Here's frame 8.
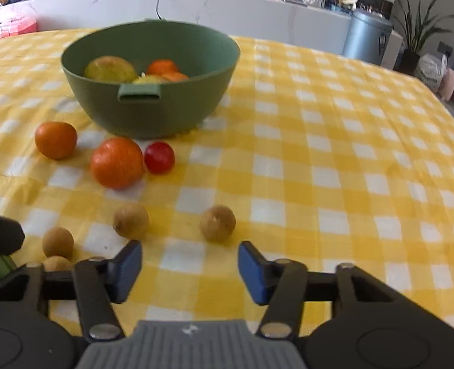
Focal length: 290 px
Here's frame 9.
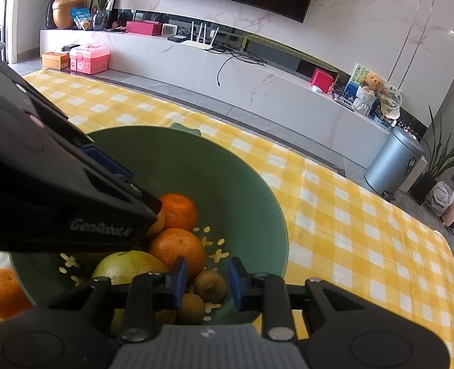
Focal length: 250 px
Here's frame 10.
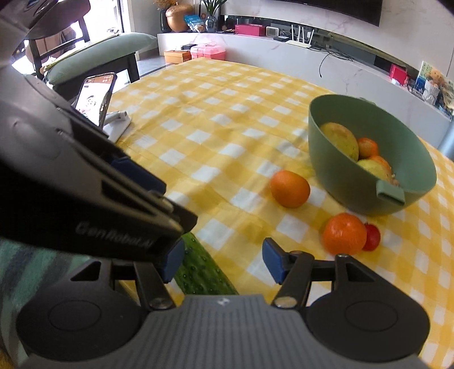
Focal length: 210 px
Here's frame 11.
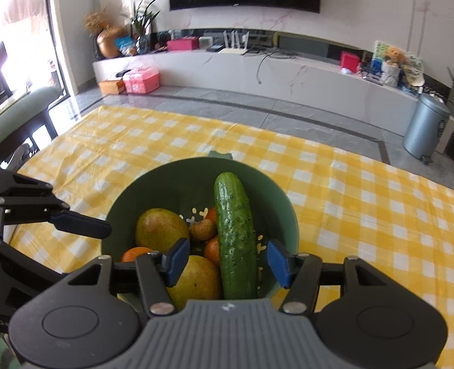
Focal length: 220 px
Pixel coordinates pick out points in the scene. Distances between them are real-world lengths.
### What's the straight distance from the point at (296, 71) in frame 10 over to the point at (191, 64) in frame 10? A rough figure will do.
~1252 mm.

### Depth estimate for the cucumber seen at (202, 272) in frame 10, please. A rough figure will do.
~151 mm.

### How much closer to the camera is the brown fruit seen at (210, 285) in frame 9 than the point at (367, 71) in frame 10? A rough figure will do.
929 mm.

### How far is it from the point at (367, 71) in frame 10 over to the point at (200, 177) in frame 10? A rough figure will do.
~1630 mm.

